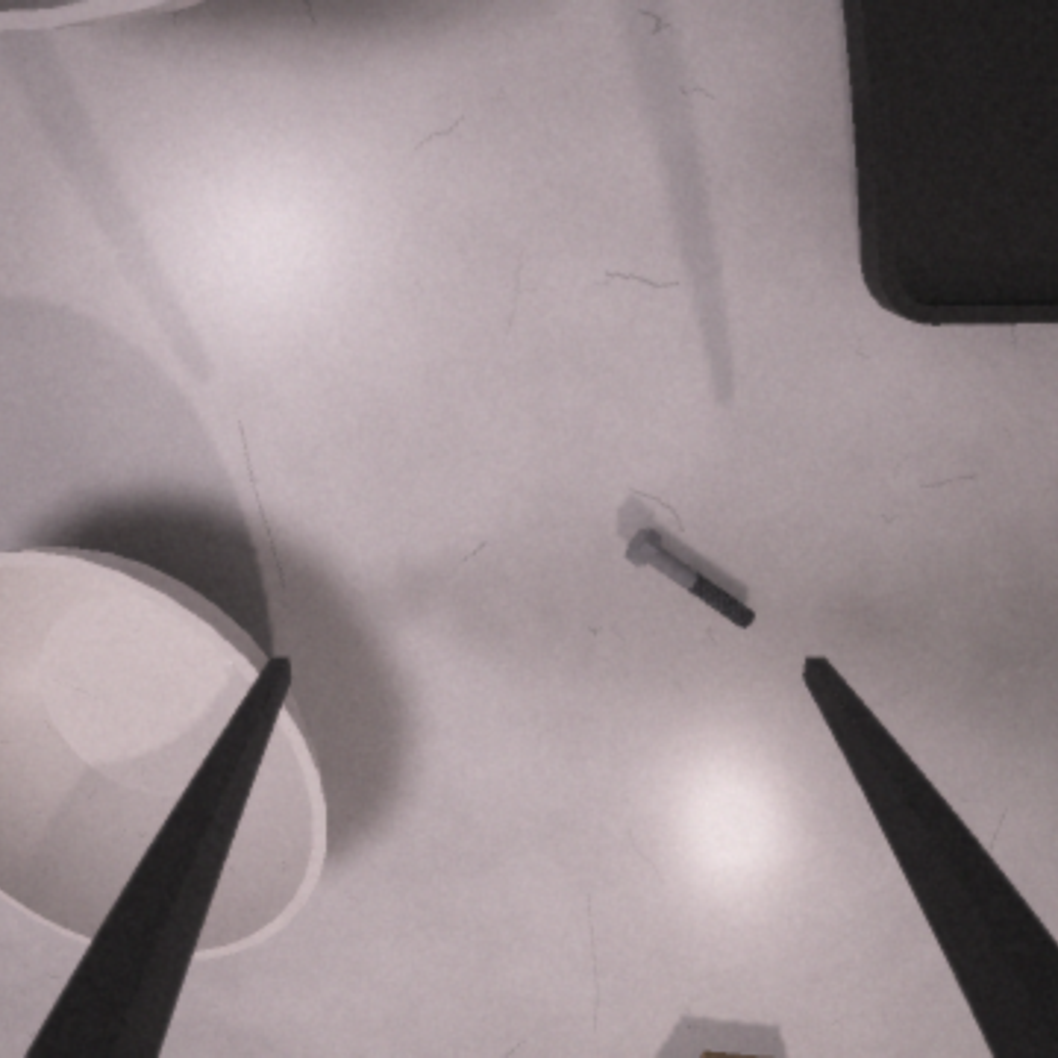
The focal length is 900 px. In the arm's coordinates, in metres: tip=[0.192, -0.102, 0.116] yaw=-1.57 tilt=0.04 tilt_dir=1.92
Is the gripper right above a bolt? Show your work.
Bolt: pixel (686, 577)
Going straight down, the gripper lands at: (548, 579)
Gap right in the picture ≈ 0.030 m
Gap up in the picture ≈ 0.004 m
Picture right, in the arm's axes = (cos(yaw), sin(yaw)) = (cos(-1.57), sin(-1.57)) = (0.001, -1.000)
Picture up, in the arm's axes = (-sin(yaw), cos(yaw)) = (1.000, 0.001)
Move = gap right × picture right + gap up × picture up = 0.030 × (0.001, -1.000) + 0.004 × (1.000, 0.001) = (0.004, -0.030) m
Goal = tip + move = (0.192, -0.102) + (0.004, -0.030) = (0.196, -0.132) m
Length of the move = √(0.004² + (-0.030)²) = 0.030 m
Lined up (within 0.02 m)? 0.030 ≥ 0.02, so no
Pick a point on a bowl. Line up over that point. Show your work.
Bowl: pixel (89, 736)
Going straight down, the gripper lands at: (548, 579)
Gap right in the picture ≈ -0.122 m
Gap up in the picture ≈ -0.048 m
Picture right, in the arm's axes = (cos(yaw), sin(yaw)) = (cos(-1.57), sin(-1.57)) = (0.001, -1.000)
Picture up, in the arm's axes = (-sin(yaw), cos(yaw)) = (1.000, 0.001)
Move = gap right × picture right + gap up × picture up = -0.122 × (0.001, -1.000) + (-0.048) × (1.000, 0.001) = (-0.048, 0.122) m
Goal = tip + move = (0.192, -0.102) + (-0.048, 0.122) = (0.144, 0.020) m
Length of the move = √((-0.048)² + 0.122²) = 0.131 m
Lined up already (within 0.02 m)? 0.131 ≥ 0.02, so no
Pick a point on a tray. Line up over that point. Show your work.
Tray: pixel (1012, 160)
Going straight down, the gripper lands at: (548, 579)
Gap right in the picture ≈ 0.100 m
Gap up in the picture ≈ 0.101 m
Picture right, in the arm's axes = (cos(yaw), sin(yaw)) = (cos(-1.57), sin(-1.57)) = (0.001, -1.000)
Picture up, in the arm's axes = (-sin(yaw), cos(yaw)) = (1.000, 0.001)
Move = gap right × picture right + gap up × picture up = 0.100 × (0.001, -1.000) + 0.101 × (1.000, 0.001) = (0.101, -0.100) m
Goal = tip + move = (0.192, -0.102) + (0.101, -0.100) = (0.293, -0.202) m
Length of the move = √(0.101² + (-0.100)²) = 0.142 m
Lined up already (within 0.02 m)? 0.142 ≥ 0.02, so no
